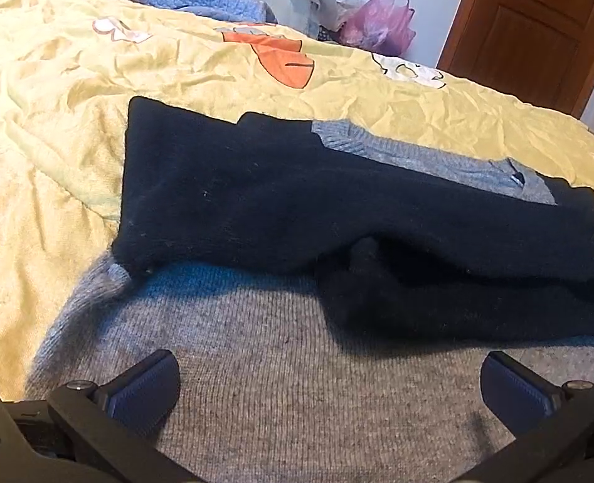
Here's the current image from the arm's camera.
depth margin pixel (320, 103) over the dark blue sleeve seen at (275, 202): 7.0 inches
Distance (pixel (176, 345), pixel (119, 67)): 10.5 inches
depth at the yellow bed cover seen at (24, 90): 10.7 inches
viewer distance to pixel (549, 169): 16.4 inches
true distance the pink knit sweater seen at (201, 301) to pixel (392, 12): no pink knit sweater in view
sweater position in the image: (313, 378)
